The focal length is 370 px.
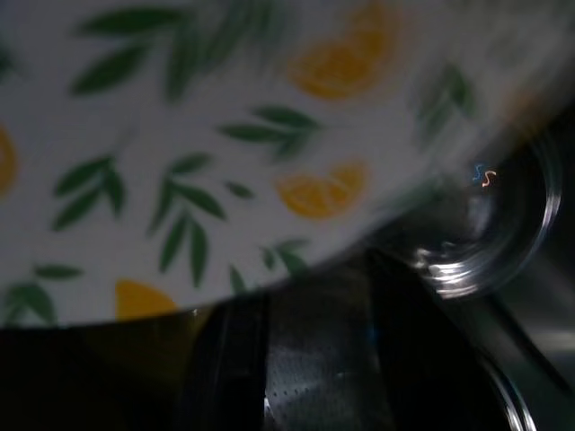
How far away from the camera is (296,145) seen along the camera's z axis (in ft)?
0.239

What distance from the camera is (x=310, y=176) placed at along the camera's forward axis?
74 mm

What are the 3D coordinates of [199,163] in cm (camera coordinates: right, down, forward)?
(-1.7, -0.9, 7.2)

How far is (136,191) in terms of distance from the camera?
0.072 meters

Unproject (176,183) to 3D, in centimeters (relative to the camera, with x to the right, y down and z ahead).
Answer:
(-2.2, -0.6, 7.2)

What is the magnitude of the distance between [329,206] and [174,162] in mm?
32

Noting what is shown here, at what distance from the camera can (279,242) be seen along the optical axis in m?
0.075

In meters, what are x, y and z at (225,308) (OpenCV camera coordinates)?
(-0.013, 0.021, 0.079)

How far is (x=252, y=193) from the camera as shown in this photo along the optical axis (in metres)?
0.074

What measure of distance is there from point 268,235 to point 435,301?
0.129 feet

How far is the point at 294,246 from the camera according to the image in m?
0.075

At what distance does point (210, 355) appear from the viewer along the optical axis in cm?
6.8

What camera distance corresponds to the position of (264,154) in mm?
73

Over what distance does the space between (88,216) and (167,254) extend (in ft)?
0.056

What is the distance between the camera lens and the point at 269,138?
2.83 inches

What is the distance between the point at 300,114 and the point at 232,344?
0.046m

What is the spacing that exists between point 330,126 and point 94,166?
46 millimetres
